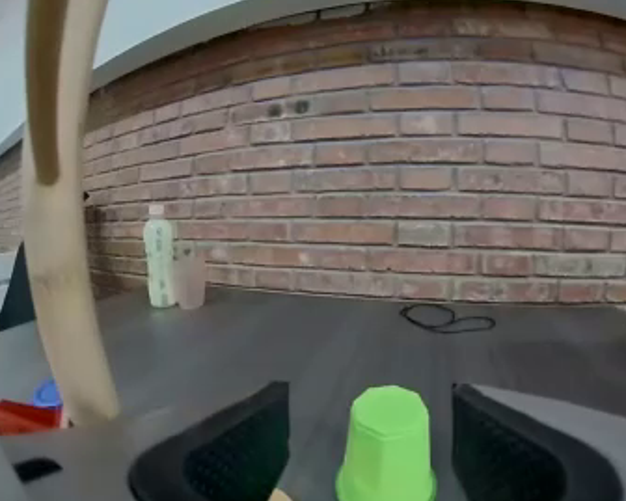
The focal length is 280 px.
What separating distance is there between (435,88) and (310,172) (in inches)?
13.13

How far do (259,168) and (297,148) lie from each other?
0.109 metres

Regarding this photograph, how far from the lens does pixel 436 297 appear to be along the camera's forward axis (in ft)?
1.842

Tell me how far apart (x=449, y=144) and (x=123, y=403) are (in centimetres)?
67.7

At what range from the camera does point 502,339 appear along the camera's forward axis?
1.203 ft

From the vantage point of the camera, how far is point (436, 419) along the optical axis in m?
0.231

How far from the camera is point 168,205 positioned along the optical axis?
32.05 inches

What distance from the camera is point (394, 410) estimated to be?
0.156 metres

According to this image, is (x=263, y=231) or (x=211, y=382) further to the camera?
(x=263, y=231)

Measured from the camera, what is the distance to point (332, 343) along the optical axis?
16.46 inches

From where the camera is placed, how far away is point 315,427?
243 millimetres

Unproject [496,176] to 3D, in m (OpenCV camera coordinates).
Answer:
(0.371, -0.155, 0.485)

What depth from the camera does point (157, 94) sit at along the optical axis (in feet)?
2.602

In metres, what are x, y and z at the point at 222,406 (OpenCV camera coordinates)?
(-0.026, 0.043, 0.072)

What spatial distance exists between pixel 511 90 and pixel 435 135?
198 millimetres

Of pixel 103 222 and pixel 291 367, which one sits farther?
pixel 103 222

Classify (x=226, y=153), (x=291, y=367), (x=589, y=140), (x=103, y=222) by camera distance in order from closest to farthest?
(x=291, y=367) → (x=589, y=140) → (x=226, y=153) → (x=103, y=222)

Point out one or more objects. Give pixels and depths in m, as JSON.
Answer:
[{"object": "green cup", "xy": [384, 457], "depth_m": 0.144}]
